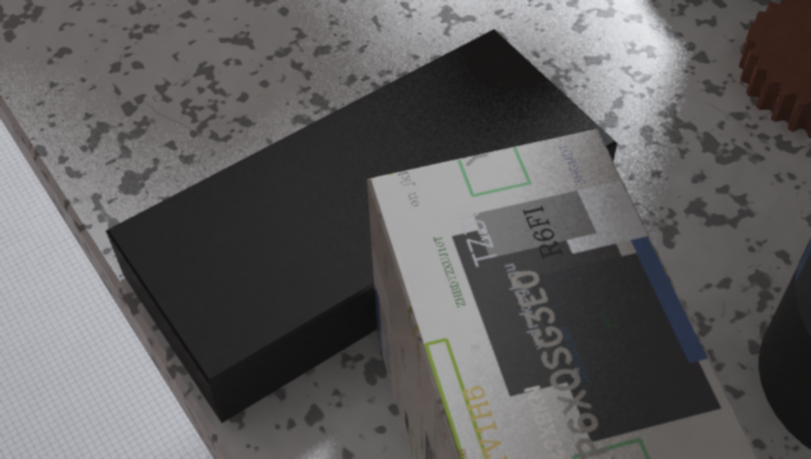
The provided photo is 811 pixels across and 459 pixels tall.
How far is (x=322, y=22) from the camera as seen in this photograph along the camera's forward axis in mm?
409

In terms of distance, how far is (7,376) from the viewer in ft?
4.33

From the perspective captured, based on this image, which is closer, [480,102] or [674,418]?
[674,418]

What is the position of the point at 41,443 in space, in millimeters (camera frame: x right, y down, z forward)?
(-417, 245, 1268)

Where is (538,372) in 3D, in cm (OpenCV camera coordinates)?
(2.8, 3.0, 23.4)

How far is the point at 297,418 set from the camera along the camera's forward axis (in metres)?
0.31

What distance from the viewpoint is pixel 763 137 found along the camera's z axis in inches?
14.69

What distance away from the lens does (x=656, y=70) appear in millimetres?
392

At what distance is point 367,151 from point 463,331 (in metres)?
0.11

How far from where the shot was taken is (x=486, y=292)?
246 millimetres

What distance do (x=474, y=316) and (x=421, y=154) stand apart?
0.345 feet

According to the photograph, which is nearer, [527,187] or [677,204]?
[527,187]

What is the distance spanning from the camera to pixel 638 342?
238 mm

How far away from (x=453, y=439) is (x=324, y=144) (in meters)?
0.14

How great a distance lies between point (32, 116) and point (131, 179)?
0.05 meters

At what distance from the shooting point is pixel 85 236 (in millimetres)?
354
